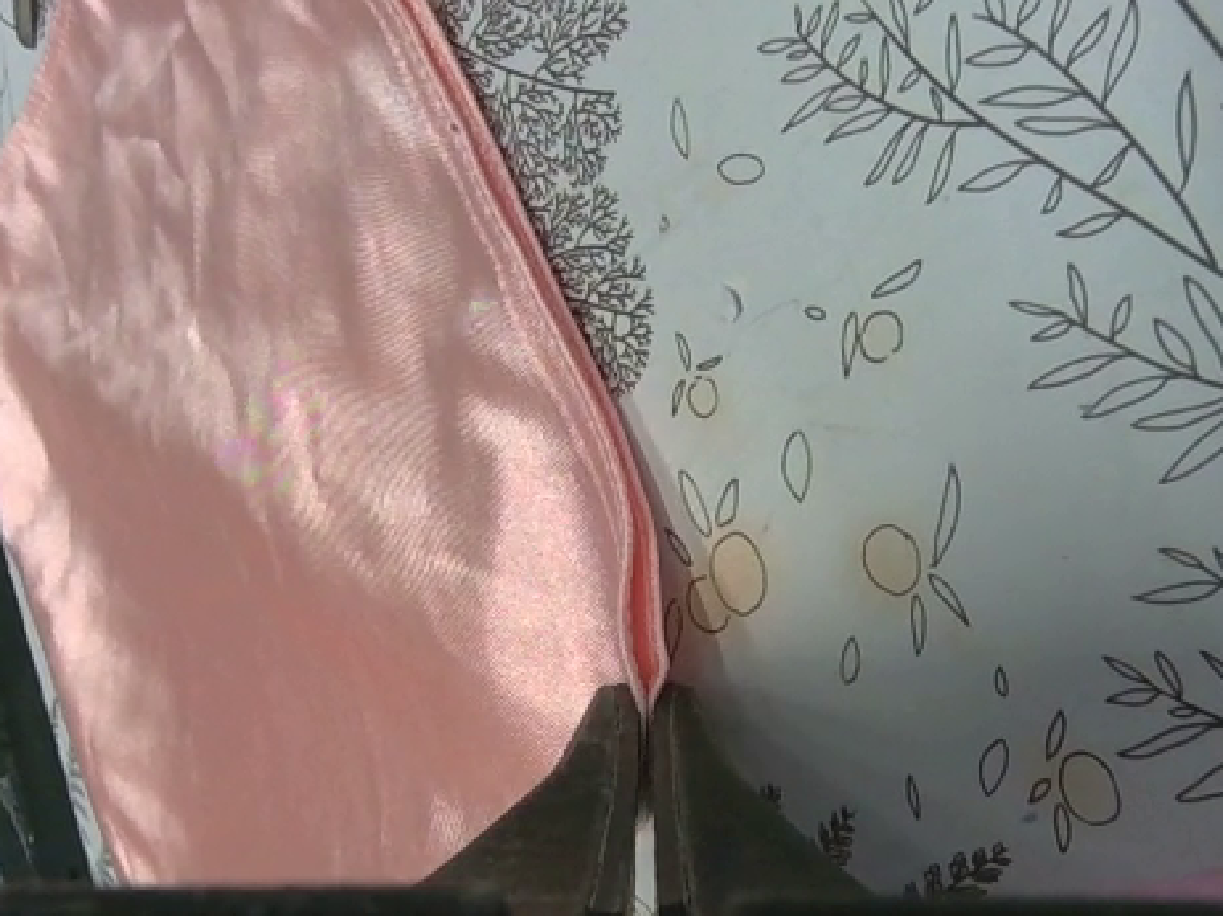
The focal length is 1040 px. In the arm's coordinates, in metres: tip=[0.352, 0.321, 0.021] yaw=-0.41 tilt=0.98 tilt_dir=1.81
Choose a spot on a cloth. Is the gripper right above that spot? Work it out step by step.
Cloth: pixel (255, 356)
Spot straight below the gripper: (664, 707)
Offset right in the picture ≈ -0.115 m
Offset up in the picture ≈ 0.055 m
Picture right, in the arm's axes = (cos(yaw), sin(yaw)) = (cos(-0.41), sin(-0.41)) = (0.917, -0.399)
Picture up, in the arm's axes = (-sin(yaw), cos(yaw)) = (0.399, 0.917)
Move = offset right × picture right + offset up × picture up = -0.115 × (0.917, -0.399) + 0.055 × (0.399, 0.917) = (-0.084, 0.096) m
Goal = tip + move = (0.352, 0.321) + (-0.084, 0.096) = (0.268, 0.417) m
Distance to move = √((-0.084)² + 0.096²) = 0.128 m
Lined up (within 0.02 m)? 0.128 ≥ 0.02, so no
